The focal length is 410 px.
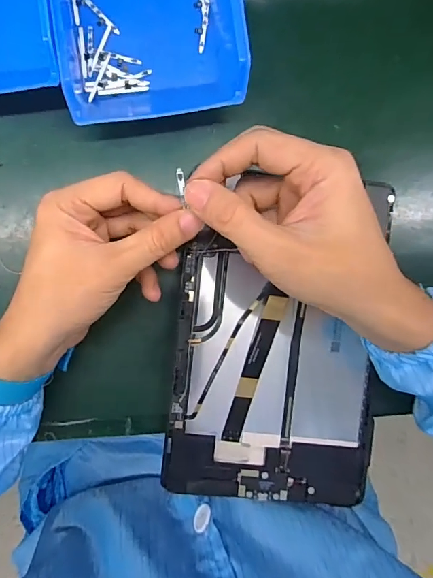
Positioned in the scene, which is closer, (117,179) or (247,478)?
(117,179)

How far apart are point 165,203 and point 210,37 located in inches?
6.37

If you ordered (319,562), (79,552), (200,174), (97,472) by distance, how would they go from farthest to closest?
(97,472), (79,552), (319,562), (200,174)

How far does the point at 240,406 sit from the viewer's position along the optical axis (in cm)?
32.0

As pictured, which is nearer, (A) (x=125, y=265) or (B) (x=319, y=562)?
(A) (x=125, y=265)

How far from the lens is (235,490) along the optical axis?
320 mm

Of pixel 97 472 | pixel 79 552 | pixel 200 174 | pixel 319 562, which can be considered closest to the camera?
pixel 200 174

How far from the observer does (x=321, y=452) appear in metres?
0.333

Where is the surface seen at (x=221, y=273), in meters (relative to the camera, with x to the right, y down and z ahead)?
(0.001, -0.013, 0.308)

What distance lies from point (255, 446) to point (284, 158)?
212mm

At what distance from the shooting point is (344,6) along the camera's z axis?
13.12 inches

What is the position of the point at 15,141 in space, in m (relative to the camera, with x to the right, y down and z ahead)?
(-0.156, -0.115, 0.298)

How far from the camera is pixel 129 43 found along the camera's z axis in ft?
1.002

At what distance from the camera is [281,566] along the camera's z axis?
0.974 ft

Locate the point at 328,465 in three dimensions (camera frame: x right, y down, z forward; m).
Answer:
(0.080, 0.130, 0.332)

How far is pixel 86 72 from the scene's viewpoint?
29.8 cm

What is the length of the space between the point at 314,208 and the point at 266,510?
236mm

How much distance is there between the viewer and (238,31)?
10.30 inches

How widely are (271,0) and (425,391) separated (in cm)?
30.6

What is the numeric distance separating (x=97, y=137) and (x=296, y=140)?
16.6cm

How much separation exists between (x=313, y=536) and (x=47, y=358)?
0.723 feet

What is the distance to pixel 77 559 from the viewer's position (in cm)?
31.6

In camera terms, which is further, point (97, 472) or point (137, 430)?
point (97, 472)
